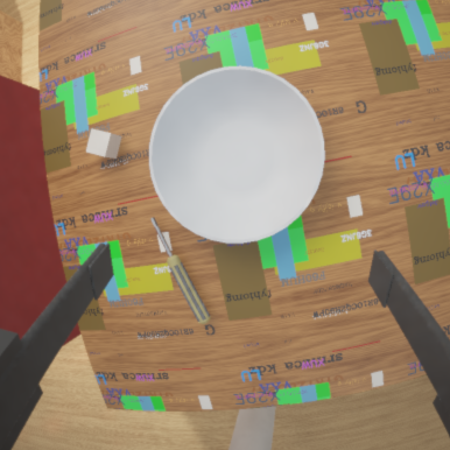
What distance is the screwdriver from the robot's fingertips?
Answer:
225 mm
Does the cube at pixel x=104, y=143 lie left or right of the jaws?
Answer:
Left
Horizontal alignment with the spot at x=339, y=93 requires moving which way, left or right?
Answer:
Right
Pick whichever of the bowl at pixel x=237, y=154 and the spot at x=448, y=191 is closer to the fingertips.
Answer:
The bowl
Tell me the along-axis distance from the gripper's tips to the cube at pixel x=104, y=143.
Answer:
220 mm
